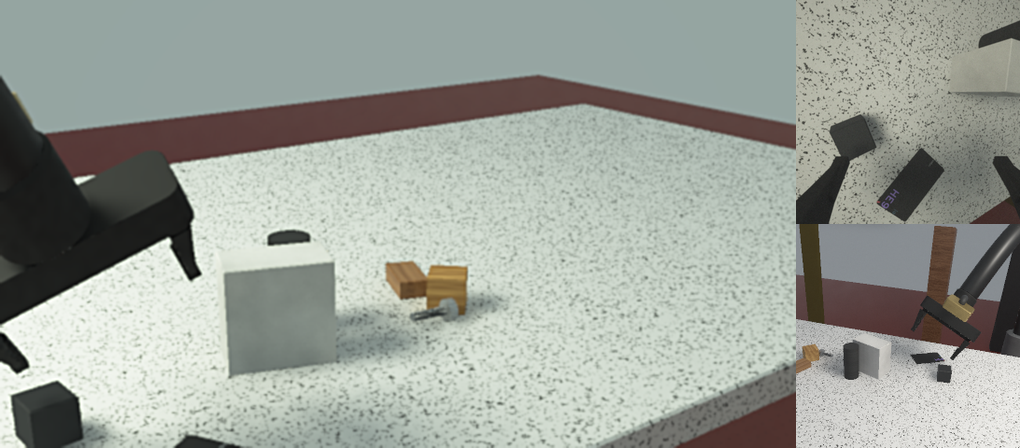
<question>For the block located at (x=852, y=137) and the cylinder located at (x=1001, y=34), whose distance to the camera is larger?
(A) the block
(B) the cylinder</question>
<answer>(B) the cylinder</answer>
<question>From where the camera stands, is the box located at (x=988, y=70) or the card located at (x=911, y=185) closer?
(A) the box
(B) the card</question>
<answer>(A) the box</answer>
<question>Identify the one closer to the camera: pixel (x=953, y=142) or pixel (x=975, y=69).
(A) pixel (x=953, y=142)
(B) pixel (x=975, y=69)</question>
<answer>(B) pixel (x=975, y=69)</answer>
